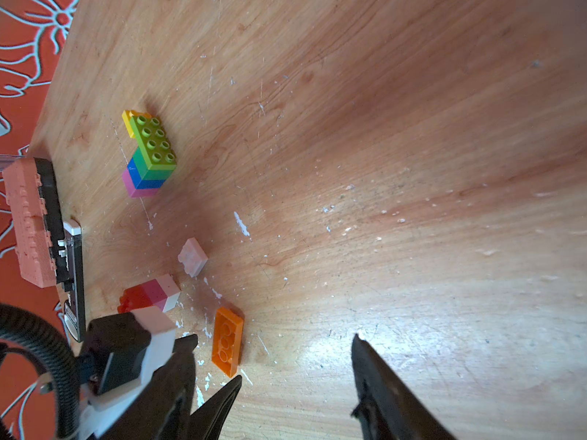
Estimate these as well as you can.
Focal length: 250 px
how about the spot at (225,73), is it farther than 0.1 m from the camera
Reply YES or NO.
YES
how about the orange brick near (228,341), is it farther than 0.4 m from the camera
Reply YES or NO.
NO
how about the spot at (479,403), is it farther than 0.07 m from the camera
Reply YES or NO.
YES
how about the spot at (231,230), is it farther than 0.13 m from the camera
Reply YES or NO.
YES
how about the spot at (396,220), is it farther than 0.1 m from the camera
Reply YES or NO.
YES
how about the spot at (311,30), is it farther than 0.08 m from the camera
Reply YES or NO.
YES
